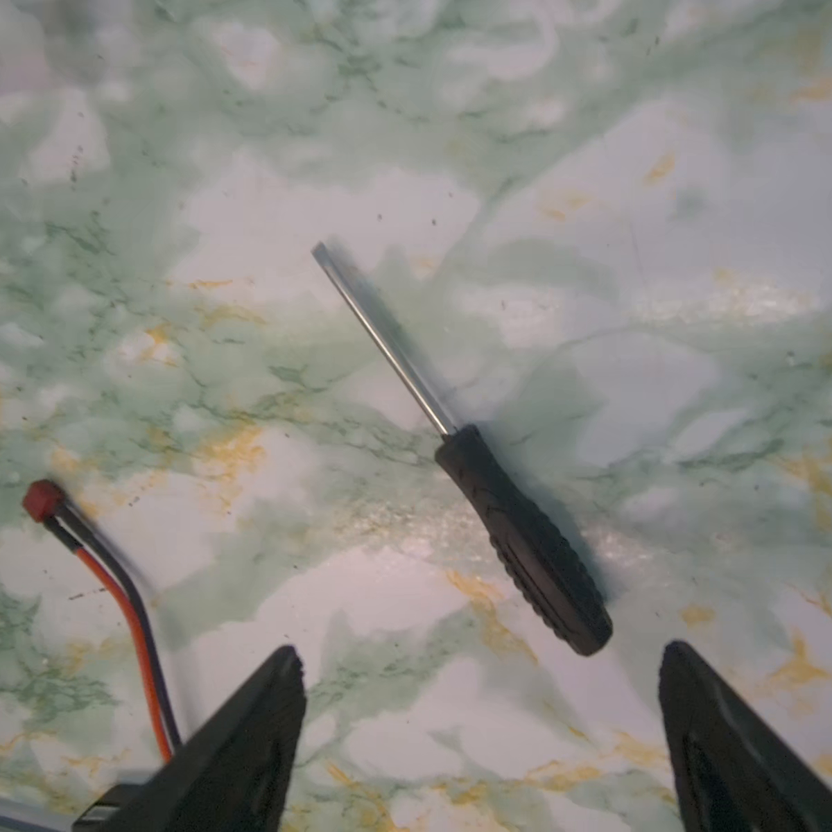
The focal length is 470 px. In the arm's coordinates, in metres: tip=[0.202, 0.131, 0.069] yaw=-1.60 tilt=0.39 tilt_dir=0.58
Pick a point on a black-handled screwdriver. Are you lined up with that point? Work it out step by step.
Black-handled screwdriver: pixel (547, 570)
Where the gripper would land: (493, 563)
Gap right in the picture ≈ 0.016 m
Gap up in the picture ≈ 0.001 m
Picture right, in the arm's axes = (cos(yaw), sin(yaw)) = (cos(-1.60), sin(-1.60)) = (-0.029, -1.000)
Picture up, in the arm's axes = (-sin(yaw), cos(yaw)) = (1.000, -0.029)
Move = gap right × picture right + gap up × picture up = 0.016 × (-0.029, -1.000) + 0.001 × (1.000, -0.029) = (0.001, -0.016) m
New position = tip + move = (0.202, 0.131) + (0.001, -0.016) = (0.203, 0.115) m
Distance to move = √(0.001² + (-0.016)²) = 0.016 m
Lined up (within 0.02 m)? 0.016 < 0.02, so yes
